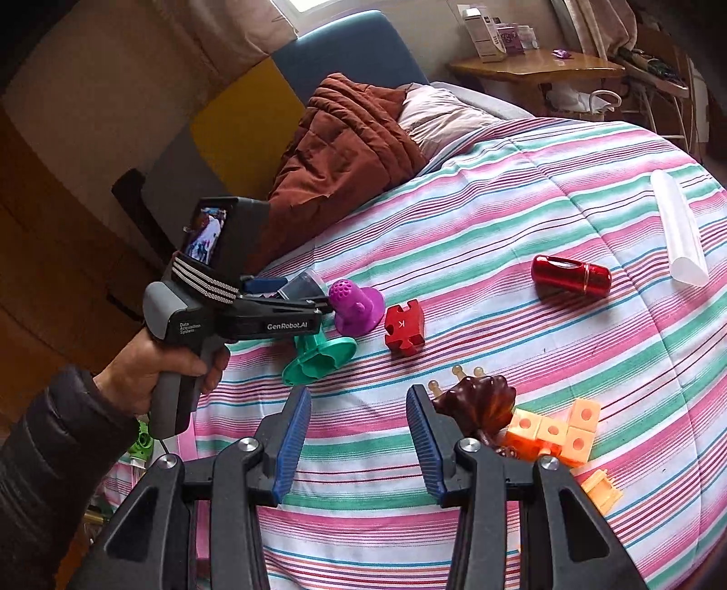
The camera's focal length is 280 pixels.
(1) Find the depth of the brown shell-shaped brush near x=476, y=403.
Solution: The camera is 134 mm from the brown shell-shaped brush near x=476, y=403.
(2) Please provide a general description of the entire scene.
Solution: Several small objects, including a shiny red cylinder, orange block-like pieces and purple and green plastic items, are spread over striped fabric. A person's hand at the left holds a dark gripper device with a small screen, while the two jaws of another gripper extend from the bottom of the view. A reddish-brown bundle of fabric and a wooden table are visible in the background.
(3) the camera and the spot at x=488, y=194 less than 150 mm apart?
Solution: no
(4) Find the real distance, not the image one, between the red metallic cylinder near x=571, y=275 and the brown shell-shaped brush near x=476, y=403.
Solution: Roughly 134 mm.
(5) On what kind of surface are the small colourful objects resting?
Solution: A multicoloured striped cloth.
